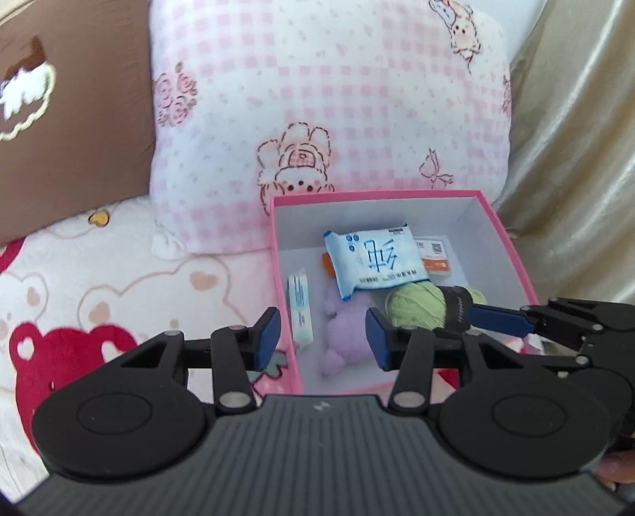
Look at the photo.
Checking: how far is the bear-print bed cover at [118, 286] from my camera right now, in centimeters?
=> ~31.7 cm.
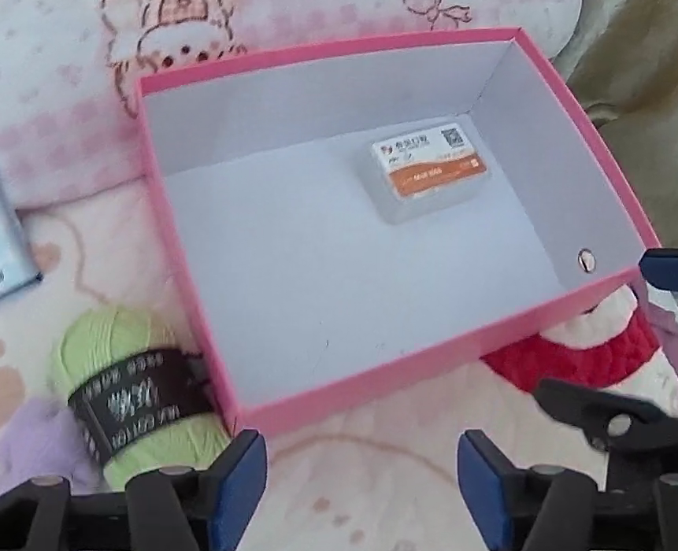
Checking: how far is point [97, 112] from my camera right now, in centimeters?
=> ~35.1 cm.
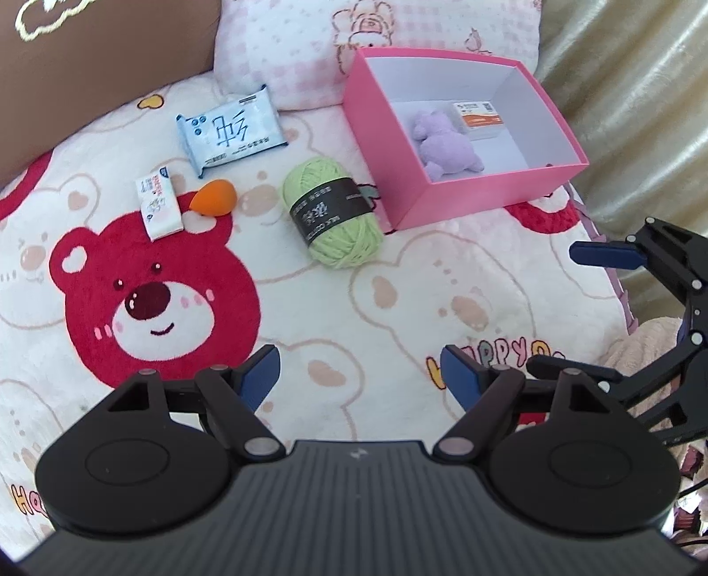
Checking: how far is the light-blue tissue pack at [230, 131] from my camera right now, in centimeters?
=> ~34.1 cm.
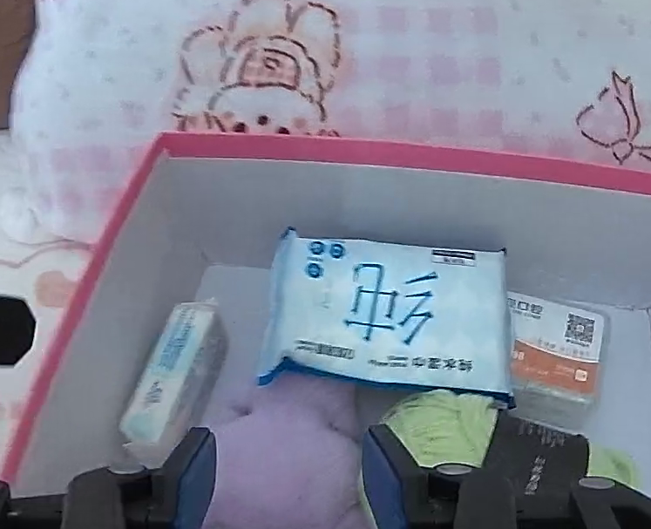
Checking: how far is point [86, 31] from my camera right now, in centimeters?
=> ~36.4 cm.
